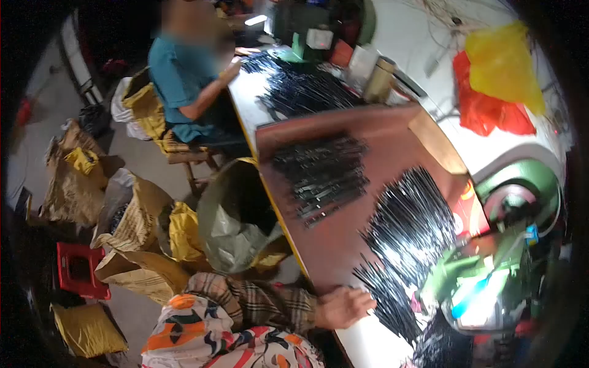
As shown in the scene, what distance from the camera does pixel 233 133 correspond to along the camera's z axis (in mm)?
756

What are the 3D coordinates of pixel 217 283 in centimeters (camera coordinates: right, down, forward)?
(-11.6, 13.9, 25.3)

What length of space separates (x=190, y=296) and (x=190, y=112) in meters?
0.62

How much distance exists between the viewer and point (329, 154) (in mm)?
437

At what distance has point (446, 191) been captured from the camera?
521 millimetres

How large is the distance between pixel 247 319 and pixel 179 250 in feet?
0.98

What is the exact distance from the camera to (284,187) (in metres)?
0.41

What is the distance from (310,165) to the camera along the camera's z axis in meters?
0.42

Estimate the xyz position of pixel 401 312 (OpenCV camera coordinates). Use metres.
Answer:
(0.259, 0.279, 0.323)

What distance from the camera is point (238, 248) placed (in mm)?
518

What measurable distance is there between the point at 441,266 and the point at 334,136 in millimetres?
456

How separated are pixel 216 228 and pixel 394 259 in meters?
0.47

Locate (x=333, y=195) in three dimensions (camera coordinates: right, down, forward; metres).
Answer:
(0.095, 0.002, 0.427)

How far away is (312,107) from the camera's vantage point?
0.50 metres

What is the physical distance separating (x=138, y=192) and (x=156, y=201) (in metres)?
0.12

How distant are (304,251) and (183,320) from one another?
0.28 meters

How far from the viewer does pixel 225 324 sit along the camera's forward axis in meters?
0.19

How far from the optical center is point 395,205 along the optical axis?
0.42m
